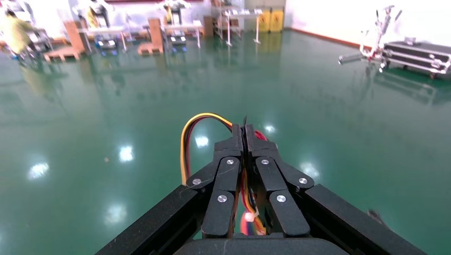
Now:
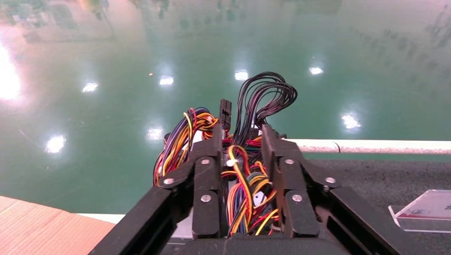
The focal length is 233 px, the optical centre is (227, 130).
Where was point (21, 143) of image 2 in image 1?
out of view
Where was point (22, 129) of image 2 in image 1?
out of view
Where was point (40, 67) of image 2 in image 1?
out of view
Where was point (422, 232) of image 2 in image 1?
out of view
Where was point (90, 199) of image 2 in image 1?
out of view
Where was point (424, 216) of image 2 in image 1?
out of view
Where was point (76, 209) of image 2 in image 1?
out of view
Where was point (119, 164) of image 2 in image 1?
out of view
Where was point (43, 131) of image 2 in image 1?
out of view
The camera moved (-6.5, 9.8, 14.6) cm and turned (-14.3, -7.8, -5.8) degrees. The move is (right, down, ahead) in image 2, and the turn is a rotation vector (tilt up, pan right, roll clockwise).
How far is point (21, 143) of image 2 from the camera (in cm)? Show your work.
Match in image 1: out of view, so can't triangulate
Depth ≈ 51.3 cm
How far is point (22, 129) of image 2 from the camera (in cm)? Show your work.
Match in image 1: out of view, so can't triangulate
Depth ≈ 53.9 cm
